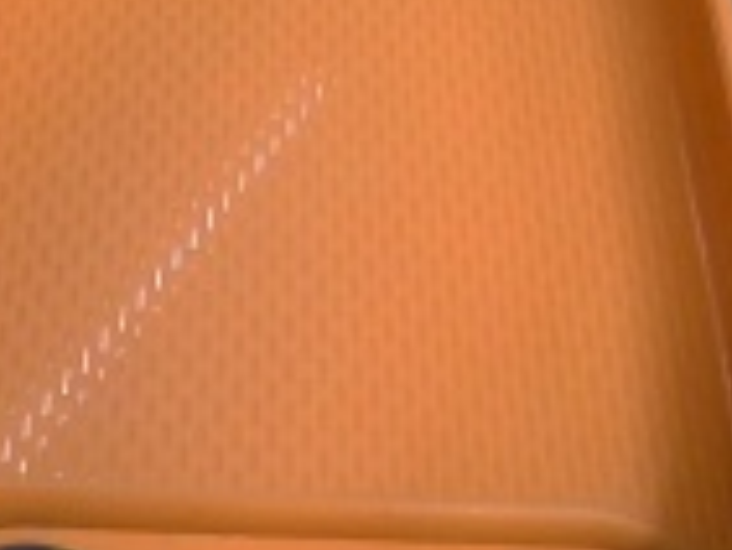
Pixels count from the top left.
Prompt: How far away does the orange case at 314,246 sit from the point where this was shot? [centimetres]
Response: 9.1 cm

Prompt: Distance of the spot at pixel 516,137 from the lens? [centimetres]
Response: 9.8 cm

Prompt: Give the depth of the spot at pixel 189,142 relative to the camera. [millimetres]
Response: 94 mm

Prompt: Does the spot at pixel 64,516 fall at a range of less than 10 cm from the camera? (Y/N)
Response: Y

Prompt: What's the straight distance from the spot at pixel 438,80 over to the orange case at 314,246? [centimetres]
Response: 2.0 cm

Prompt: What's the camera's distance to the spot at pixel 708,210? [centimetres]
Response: 9.4 cm

